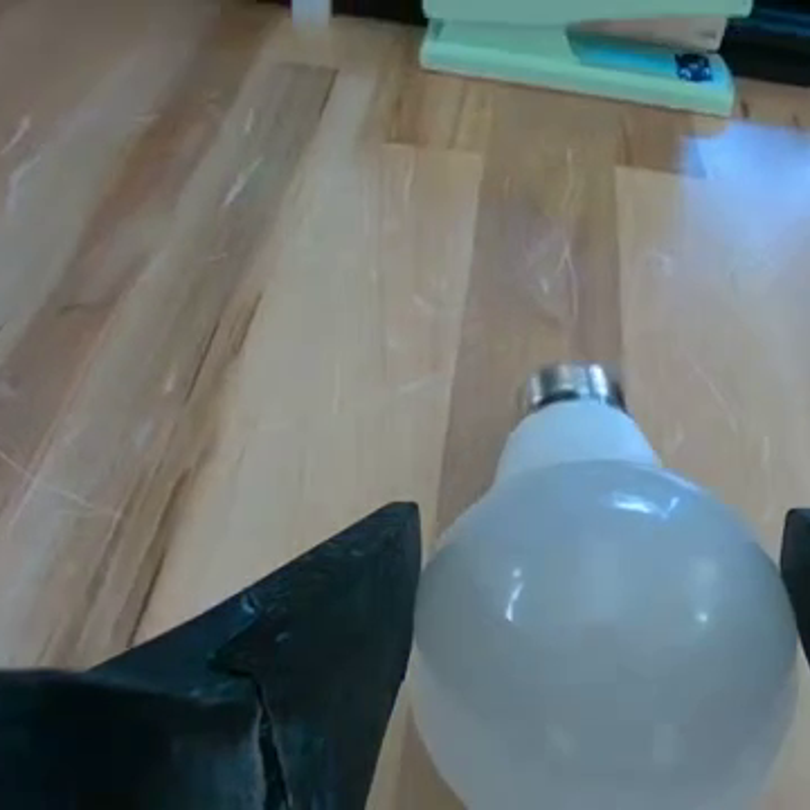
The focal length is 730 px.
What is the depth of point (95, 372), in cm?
17.0
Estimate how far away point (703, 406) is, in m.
0.188
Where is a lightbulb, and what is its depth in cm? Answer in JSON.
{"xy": [599, 595], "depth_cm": 9.0}
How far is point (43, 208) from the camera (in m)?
0.202
